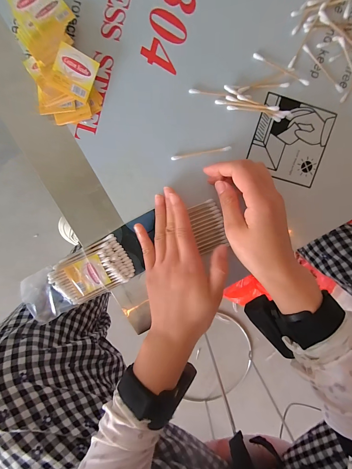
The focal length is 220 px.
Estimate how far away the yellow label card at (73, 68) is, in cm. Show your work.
Opposite edges: (53, 62), (94, 82)
Actual size ≈ 4.8 cm
Size in pixels = √((94 − 53)² + (82 − 62)²) = 46 px
Depth = focal length × actual size / size in pixels = 220 × 4.8 / 46 = 23.0 cm
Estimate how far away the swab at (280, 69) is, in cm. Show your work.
Opposite edges: (253, 55), (308, 81)
Actual size ≈ 7.0 cm
Size in pixels = √((308 − 253)² + (81 − 55)²) = 61 px
Depth = focal length × actual size / size in pixels = 220 × 7.0 / 61 = 25.2 cm
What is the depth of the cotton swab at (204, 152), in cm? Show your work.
Opposite edges: (170, 158), (231, 147)
Actual size ≈ 7.3 cm
Size in pixels = √((231 − 170)² + (158 − 147)²) = 62 px
Depth = focal length × actual size / size in pixels = 220 × 7.3 / 62 = 25.9 cm
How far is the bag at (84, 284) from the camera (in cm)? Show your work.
Opposite edges: (25, 305), (127, 253)
Actual size ≈ 13.8 cm
Size in pixels = √((127 − 25)² + (305 − 253)²) = 114 px
Depth = focal length × actual size / size in pixels = 220 × 13.8 / 114 = 26.6 cm
